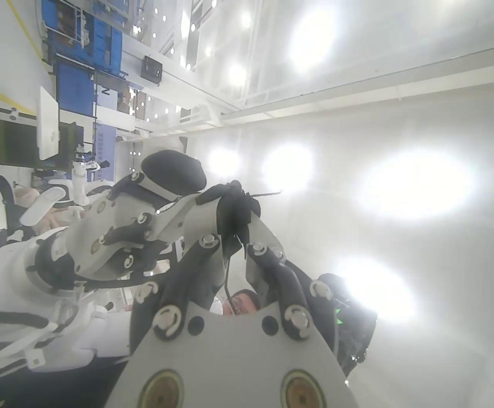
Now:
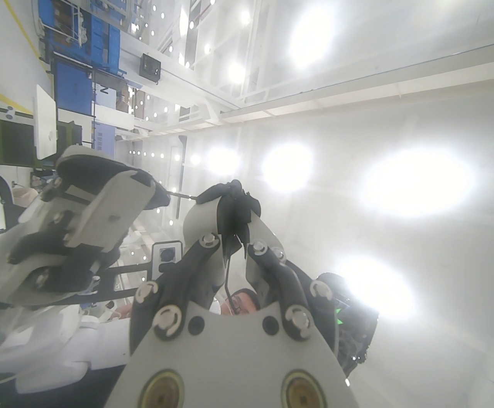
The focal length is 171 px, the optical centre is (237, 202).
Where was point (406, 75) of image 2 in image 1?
[405, 78]
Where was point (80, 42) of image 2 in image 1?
[82, 44]
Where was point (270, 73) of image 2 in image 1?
[271, 76]
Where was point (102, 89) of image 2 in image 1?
[103, 90]
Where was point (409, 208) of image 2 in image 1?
[409, 210]
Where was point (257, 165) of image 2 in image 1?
[258, 167]
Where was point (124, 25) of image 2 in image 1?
[126, 27]
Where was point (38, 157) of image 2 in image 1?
[41, 157]
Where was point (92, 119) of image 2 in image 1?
[94, 120]
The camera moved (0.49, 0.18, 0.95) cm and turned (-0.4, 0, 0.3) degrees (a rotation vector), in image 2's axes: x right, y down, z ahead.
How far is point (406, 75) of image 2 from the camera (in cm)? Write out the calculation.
In image 1: (405, 78)
Lens distortion: small
Without the rotation = (405, 78) rotated by (0.4, 0, -0.3) degrees = (405, 75)
Parallax in x = 405 − 406 = -1 px, too small to triangulate
Depth by eye ≈ 274.6 cm
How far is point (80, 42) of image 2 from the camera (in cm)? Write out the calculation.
In image 1: (82, 44)
Lens distortion: small
Without the rotation = (82, 44) rotated by (0.4, 0, -0.3) degrees = (80, 43)
Parallax in y = 43 − 42 = 1 px, too small to triangulate
Depth by eye ≈ 394.2 cm
